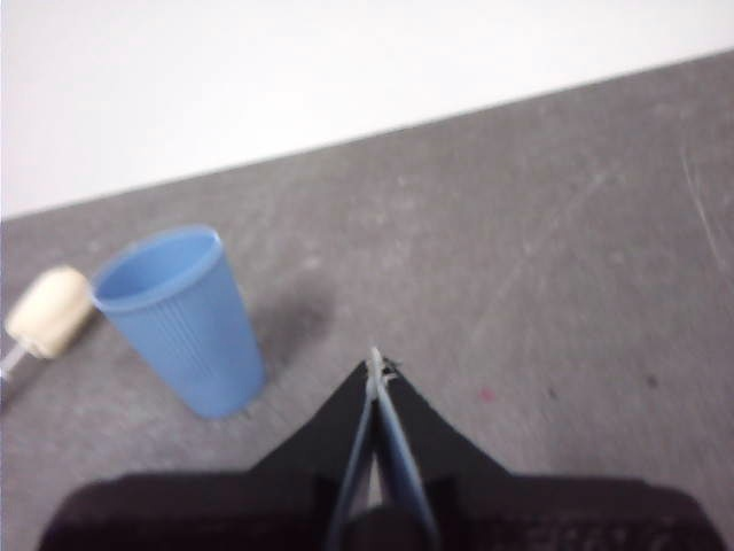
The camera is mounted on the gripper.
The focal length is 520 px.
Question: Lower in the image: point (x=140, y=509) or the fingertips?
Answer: Point (x=140, y=509).

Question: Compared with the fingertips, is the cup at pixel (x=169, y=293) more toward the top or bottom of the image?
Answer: Top.

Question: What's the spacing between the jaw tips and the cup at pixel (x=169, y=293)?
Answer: 18.8 centimeters.

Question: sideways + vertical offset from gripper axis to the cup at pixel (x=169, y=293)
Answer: 11.2 centimeters left and 4.0 centimeters down.

